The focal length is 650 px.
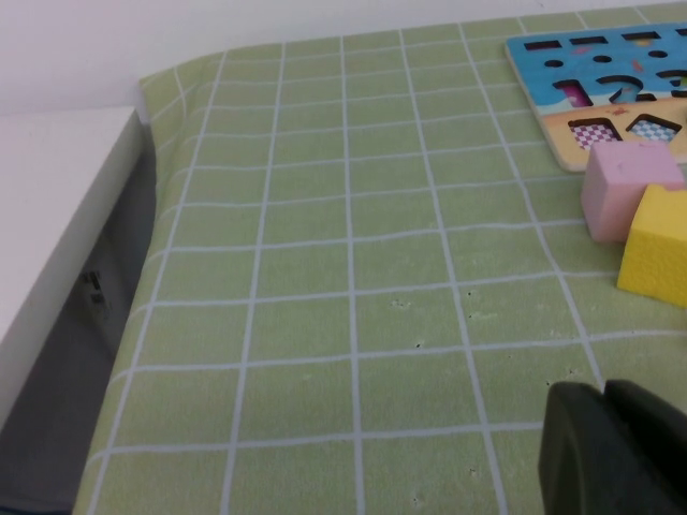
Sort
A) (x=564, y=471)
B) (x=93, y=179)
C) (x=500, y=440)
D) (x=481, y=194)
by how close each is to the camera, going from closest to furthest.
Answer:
1. (x=564, y=471)
2. (x=500, y=440)
3. (x=481, y=194)
4. (x=93, y=179)

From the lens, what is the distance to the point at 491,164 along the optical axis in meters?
0.402

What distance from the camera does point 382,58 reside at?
21.14 inches

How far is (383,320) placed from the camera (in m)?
0.308

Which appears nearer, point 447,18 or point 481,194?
point 481,194

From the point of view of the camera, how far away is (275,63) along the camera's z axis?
0.549 m

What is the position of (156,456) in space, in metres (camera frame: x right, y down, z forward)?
(-0.075, 0.077, 0.261)

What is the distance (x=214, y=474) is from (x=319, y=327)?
0.085 metres

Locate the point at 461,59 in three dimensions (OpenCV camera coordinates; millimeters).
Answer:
(91, -162, 520)

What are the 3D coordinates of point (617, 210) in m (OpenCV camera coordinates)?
(0.131, -0.026, 0.318)

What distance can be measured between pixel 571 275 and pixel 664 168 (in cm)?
6.5

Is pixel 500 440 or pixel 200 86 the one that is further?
pixel 200 86

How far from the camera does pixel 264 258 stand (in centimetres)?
35.2

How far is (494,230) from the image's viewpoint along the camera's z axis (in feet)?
1.155

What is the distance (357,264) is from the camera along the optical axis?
34.1 centimetres

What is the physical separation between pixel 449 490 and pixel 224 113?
342 millimetres

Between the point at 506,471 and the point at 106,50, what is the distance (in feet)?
1.696

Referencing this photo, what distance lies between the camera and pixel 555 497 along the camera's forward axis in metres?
0.107

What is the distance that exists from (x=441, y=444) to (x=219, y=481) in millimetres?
86

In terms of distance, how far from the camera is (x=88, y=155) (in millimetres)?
530

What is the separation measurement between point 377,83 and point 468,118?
91 mm

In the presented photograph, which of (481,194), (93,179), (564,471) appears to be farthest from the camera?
(93,179)

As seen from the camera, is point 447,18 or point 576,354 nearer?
point 576,354
